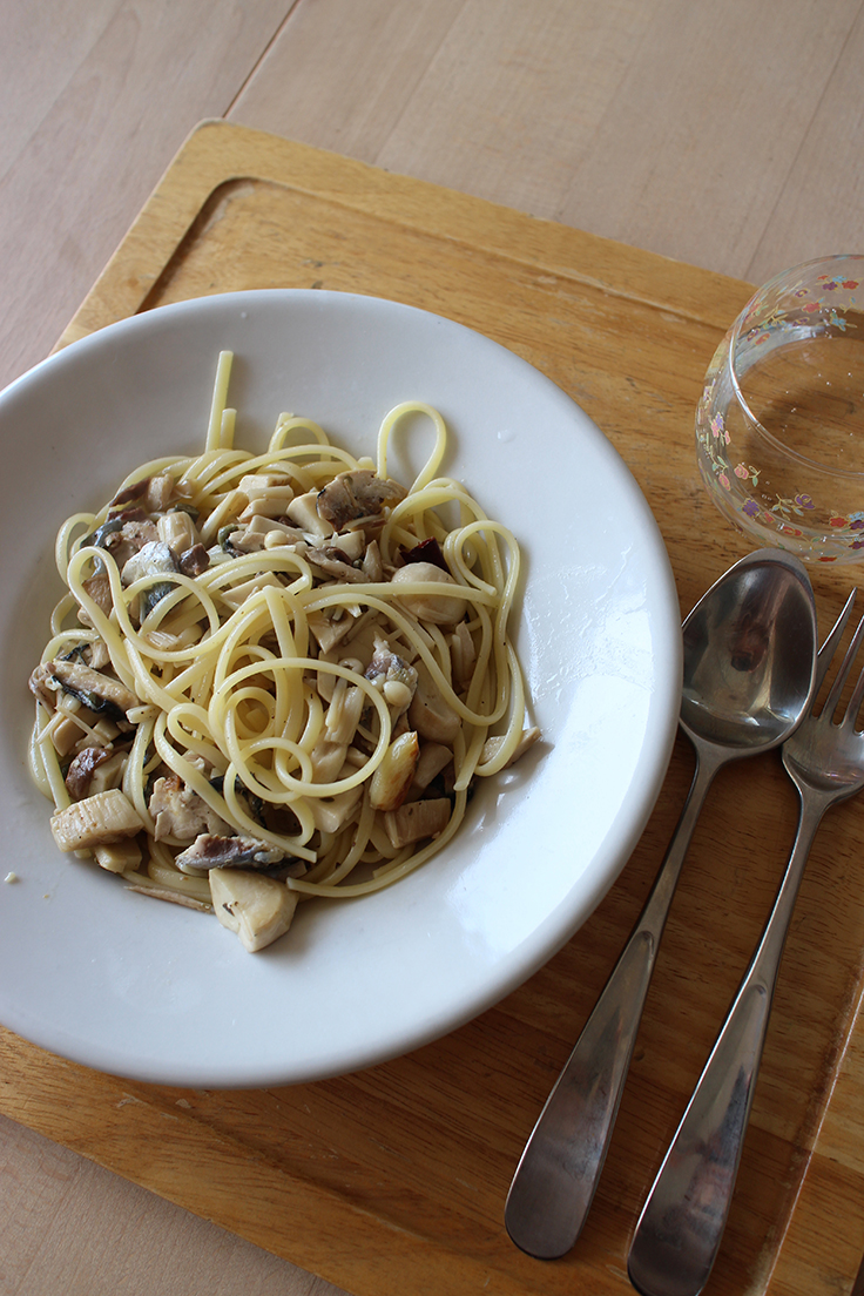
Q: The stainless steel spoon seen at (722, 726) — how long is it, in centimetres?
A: 18.5
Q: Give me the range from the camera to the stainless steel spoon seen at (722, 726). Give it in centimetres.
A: 29.9
